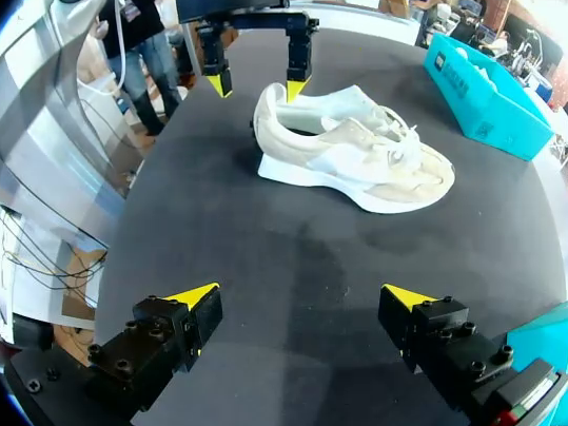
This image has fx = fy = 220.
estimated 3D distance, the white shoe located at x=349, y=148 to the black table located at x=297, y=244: 13 cm.
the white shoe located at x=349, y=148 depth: 23 cm.
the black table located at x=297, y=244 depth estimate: 27 cm.
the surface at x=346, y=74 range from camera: 45 cm.
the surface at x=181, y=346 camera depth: 6 cm.
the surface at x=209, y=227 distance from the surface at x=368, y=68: 55 cm.
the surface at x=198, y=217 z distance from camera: 29 cm.
